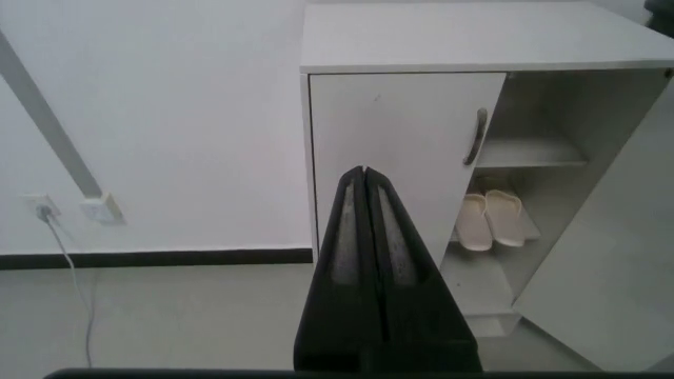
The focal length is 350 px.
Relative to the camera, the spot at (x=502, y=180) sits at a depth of 90 cm.
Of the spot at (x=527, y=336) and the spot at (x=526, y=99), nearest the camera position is the spot at (x=526, y=99).
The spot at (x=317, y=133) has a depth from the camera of 46 cm.
